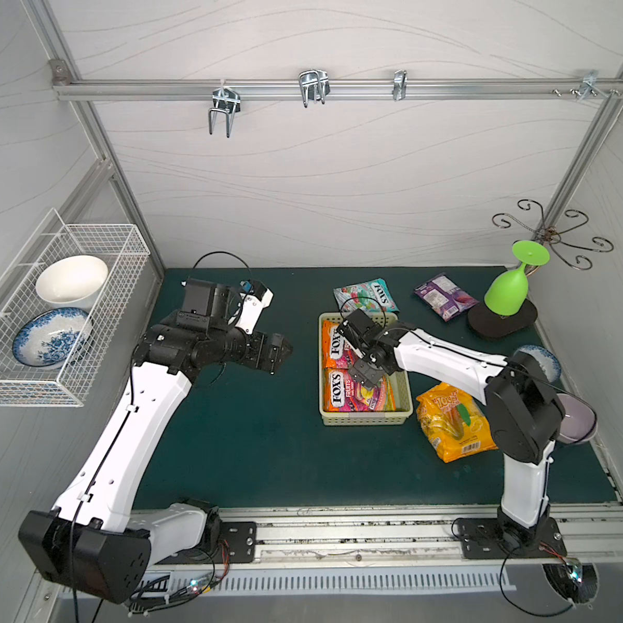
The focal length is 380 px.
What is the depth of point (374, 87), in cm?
81.0
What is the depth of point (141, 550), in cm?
42.9
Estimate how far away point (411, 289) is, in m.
1.18
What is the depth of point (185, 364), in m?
0.48
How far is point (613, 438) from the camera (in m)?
0.90
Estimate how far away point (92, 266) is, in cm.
71.5
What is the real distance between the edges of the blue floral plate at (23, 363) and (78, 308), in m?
0.12
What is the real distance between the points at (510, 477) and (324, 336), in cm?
53.6
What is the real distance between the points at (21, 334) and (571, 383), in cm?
126.2
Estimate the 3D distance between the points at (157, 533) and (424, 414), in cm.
59.1
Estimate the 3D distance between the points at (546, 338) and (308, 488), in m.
0.82
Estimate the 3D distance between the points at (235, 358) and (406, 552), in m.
0.51
